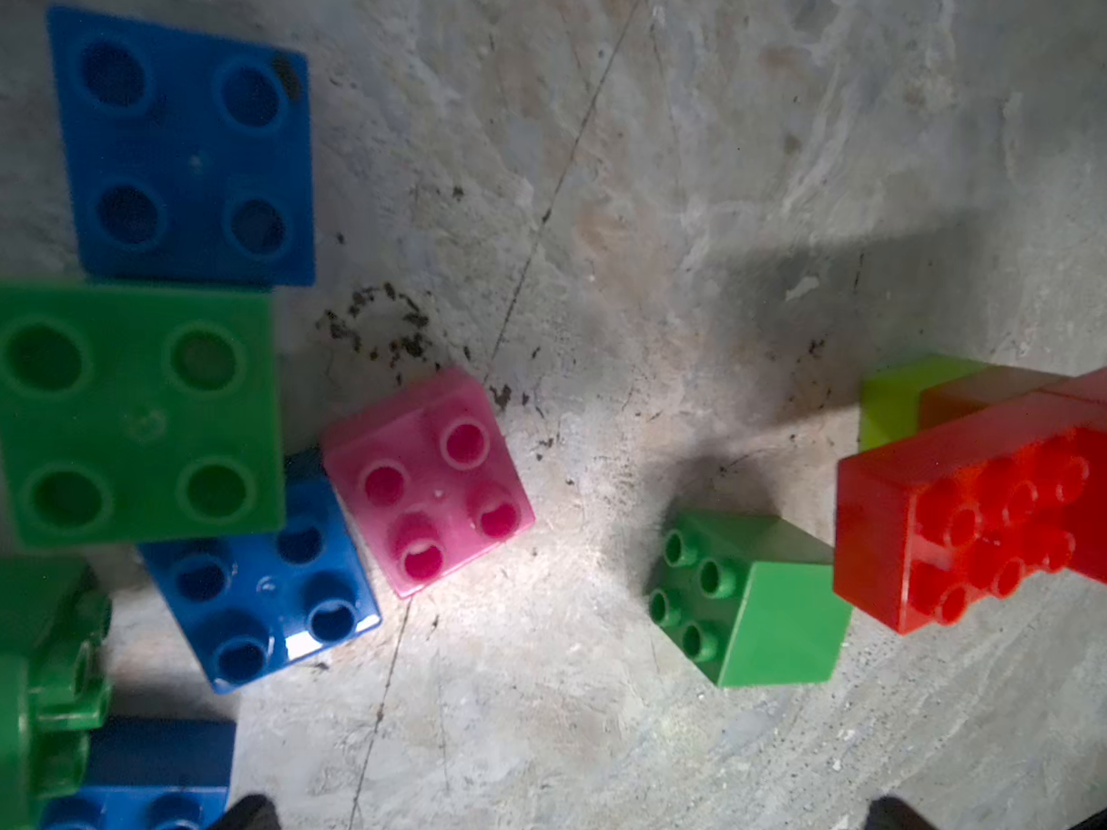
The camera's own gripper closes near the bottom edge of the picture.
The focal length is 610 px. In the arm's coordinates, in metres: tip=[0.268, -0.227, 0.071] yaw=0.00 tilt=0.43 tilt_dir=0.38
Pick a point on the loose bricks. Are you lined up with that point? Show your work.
Loose bricks: pixel (265, 572)
Going straight down, the gripper lands at: (465, 603)
Error right in the picture ≈ -0.041 m
Error up in the picture ≈ 0.025 m
Picture right, in the arm's axes = (cos(yaw), sin(yaw)) = (cos(0.00), sin(0.00)) = (1.000, 0.000)
Picture up, in the arm's axes = (-sin(yaw), cos(yaw)) = (0.000, 1.000)
Move = error right * picture right + error up * picture up = -0.041 * (1.000, 0.000) + 0.025 * (0.000, 1.000) = (-0.041, 0.025) m
Goal = tip + move = (0.268, -0.227) + (-0.041, 0.025) = (0.227, -0.202) m
Length of the move = sqrt((-0.041)^2 + 0.025^2) = 0.048 m
Lined up (within 0.02 m)? 0.048 >= 0.02, so no
